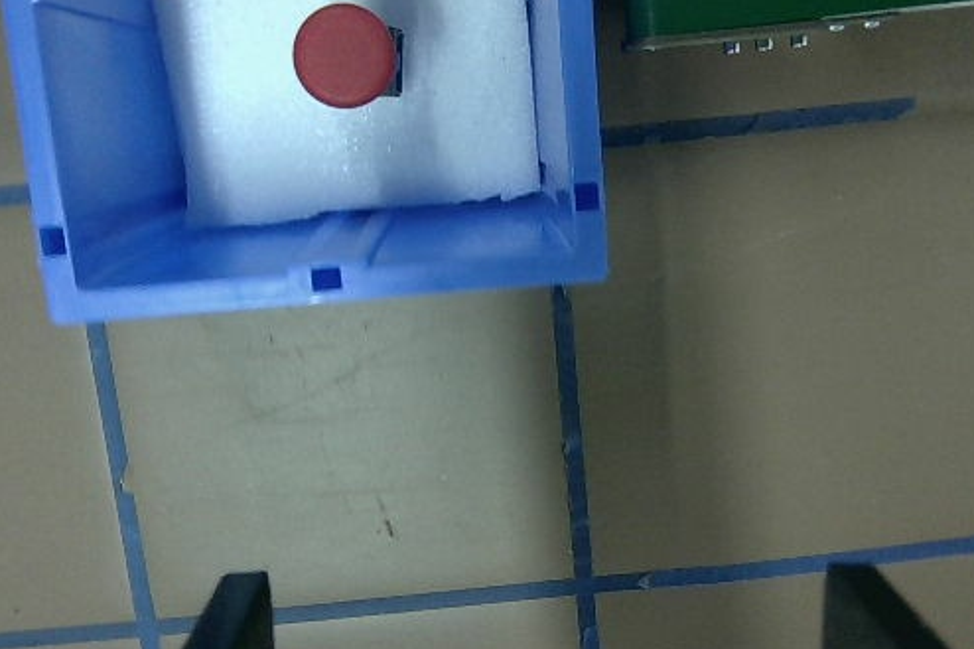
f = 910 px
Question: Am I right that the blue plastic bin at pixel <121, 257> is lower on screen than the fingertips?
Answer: no

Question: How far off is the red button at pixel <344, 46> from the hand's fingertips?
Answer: 23.1 cm

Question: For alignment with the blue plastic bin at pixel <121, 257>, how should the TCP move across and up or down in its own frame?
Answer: left 14.6 cm, then up 4.0 cm

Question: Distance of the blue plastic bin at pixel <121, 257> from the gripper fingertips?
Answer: 24.6 cm

